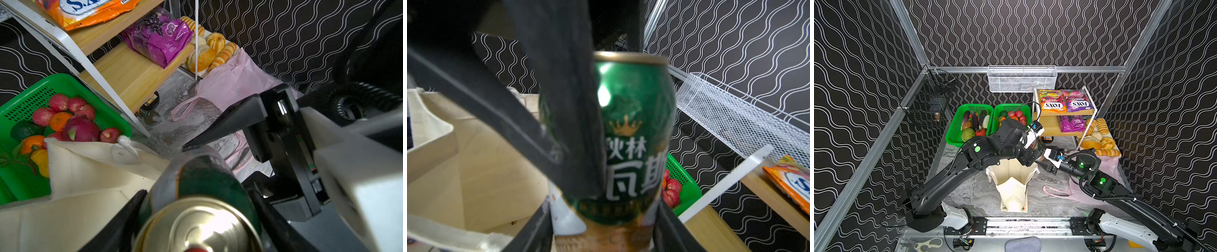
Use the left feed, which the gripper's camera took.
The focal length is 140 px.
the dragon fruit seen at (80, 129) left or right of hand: Left.
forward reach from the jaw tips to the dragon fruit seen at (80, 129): 28 cm.
